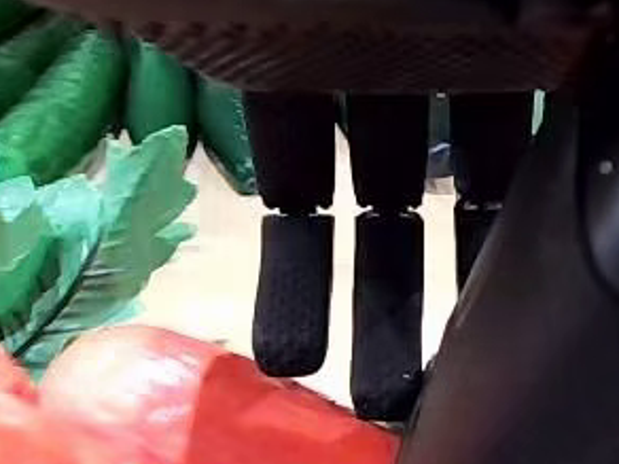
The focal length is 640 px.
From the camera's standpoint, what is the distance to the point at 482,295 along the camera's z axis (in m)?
0.060

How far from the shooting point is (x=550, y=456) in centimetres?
5.9

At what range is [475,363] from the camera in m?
0.060

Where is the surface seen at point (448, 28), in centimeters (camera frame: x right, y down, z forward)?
(1.4, -2.0, 6.2)

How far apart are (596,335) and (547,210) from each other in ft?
0.036

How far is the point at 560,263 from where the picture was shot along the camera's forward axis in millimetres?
49

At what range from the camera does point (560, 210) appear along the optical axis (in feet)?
0.160

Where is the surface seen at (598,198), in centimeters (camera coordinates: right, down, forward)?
(2.1, -0.3, 4.5)

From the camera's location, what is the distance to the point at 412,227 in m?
0.136

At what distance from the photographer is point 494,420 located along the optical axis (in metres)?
0.060

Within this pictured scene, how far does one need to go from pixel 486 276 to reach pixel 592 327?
0.013 metres

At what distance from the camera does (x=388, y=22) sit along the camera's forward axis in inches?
2.46

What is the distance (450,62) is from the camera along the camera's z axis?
74mm

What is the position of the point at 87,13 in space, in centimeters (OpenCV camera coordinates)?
(-2.0, -2.0, 6.6)
